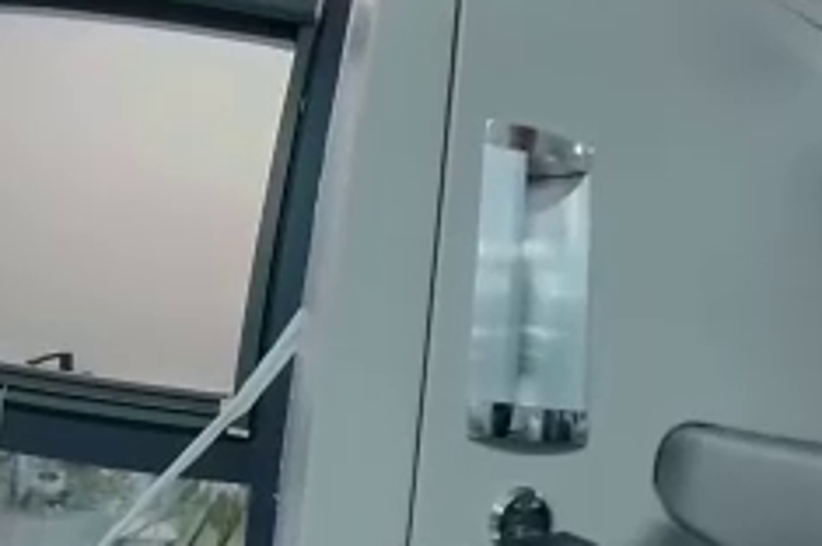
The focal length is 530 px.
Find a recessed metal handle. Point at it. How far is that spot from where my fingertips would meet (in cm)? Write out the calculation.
Where the fingertips would meet: at (469, 537), depth ≈ 11.0 cm
Recessed metal handle: at (529, 285), depth ≈ 17.1 cm
Forward = object depth - fingertip depth = 17.1 - 11.0 = 6.1 cm
Right of the fingertips ≈ 2.4 cm
Down from the fingertips ≈ -5.6 cm
Distance = √(forward² + right² + down²) = √(6.1² + 2.4² + (-5.6)²) = 8.6 cm
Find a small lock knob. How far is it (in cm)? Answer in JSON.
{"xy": [529, 530], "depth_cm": 15.0}
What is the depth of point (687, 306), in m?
0.189
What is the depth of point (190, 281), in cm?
95.4
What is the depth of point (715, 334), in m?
0.191
